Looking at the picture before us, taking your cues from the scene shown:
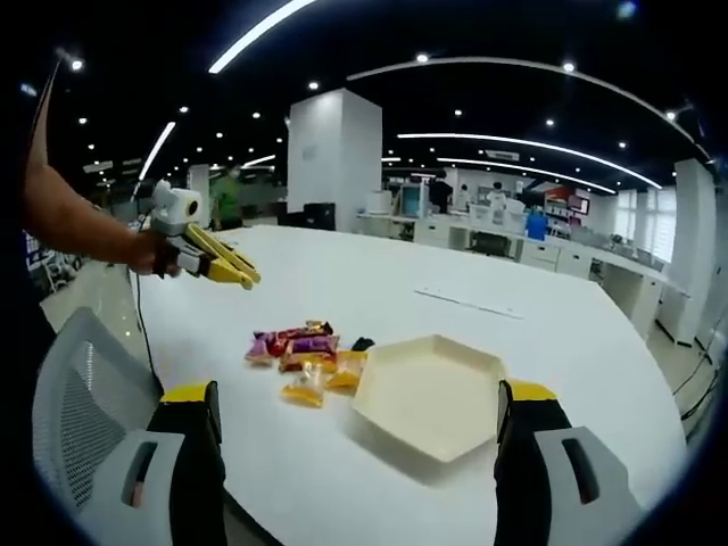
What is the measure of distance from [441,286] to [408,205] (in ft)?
7.023

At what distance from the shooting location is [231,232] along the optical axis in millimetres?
1604

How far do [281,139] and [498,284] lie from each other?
5.688 m

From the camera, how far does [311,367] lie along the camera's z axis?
0.967 ft

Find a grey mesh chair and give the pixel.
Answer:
(74, 388)

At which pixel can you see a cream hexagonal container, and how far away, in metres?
(429, 393), 0.281 metres

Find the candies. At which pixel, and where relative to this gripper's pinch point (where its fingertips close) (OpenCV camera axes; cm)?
(298, 347), offset (-10.7, 5.2, 22.9)

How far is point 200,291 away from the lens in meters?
0.572

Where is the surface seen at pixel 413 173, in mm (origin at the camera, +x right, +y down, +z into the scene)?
(1329, -2614, 5462)

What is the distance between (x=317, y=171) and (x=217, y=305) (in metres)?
2.899

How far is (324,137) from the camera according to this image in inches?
109.84

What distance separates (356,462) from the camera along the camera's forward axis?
19.1 centimetres

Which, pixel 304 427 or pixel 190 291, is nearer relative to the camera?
pixel 304 427

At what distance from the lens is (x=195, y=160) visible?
4.547 metres

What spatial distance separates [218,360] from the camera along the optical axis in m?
0.326

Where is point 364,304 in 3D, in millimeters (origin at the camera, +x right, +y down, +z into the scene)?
(11, 58, 549)

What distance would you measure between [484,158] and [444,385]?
20.805ft

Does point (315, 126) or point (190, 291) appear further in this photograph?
point (315, 126)

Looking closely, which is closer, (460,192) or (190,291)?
(190,291)

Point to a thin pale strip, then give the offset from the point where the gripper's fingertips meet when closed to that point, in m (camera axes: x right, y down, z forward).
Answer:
(470, 303), offset (0.264, 0.005, 0.426)

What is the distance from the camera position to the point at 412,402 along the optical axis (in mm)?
267
